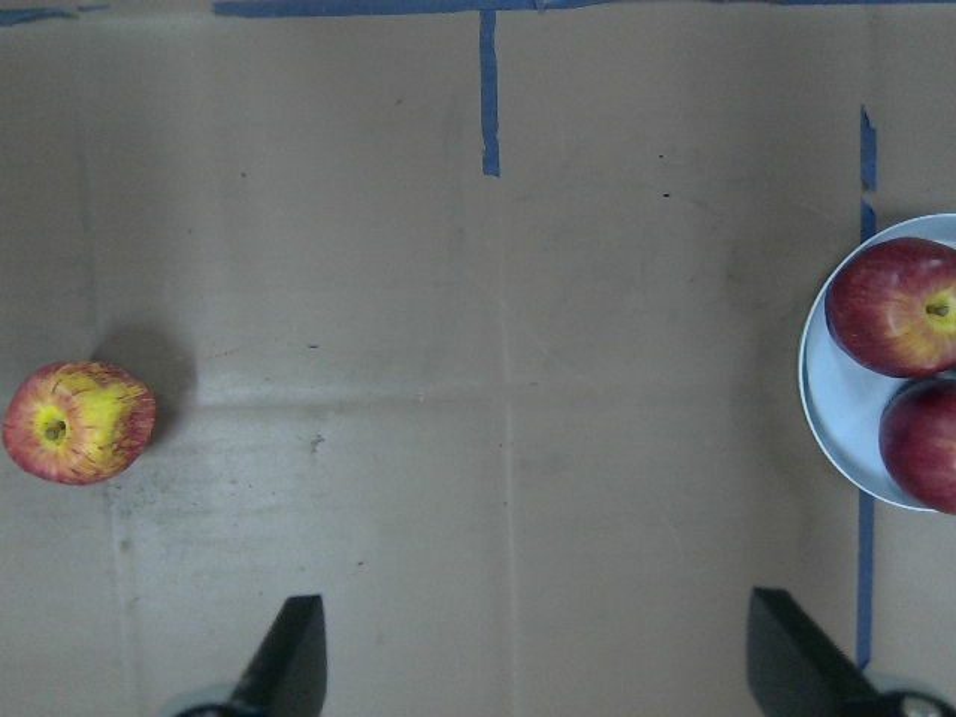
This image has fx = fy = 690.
### How far forward until the jaws are level with the plate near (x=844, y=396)? In m, please.
Around 0.278 m forward.

### hmm, the plate... left of my hand or right?
Easy: right.

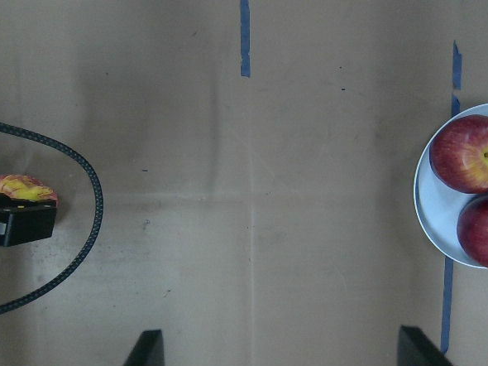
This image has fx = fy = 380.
### How far forward until the jaws are level with the plate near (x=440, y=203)? In m, please.
Around 0.278 m forward.

### hmm, the plate... left of my hand or right?
Easy: right.

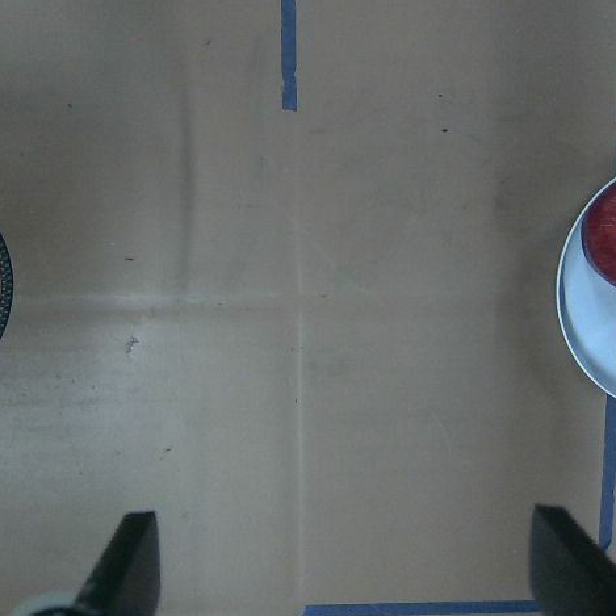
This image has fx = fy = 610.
### How far forward until the jaws are level with the plate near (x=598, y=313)? In m, please.
Around 0.277 m forward.

### hmm, the plate... left of my hand or right?
Easy: right.

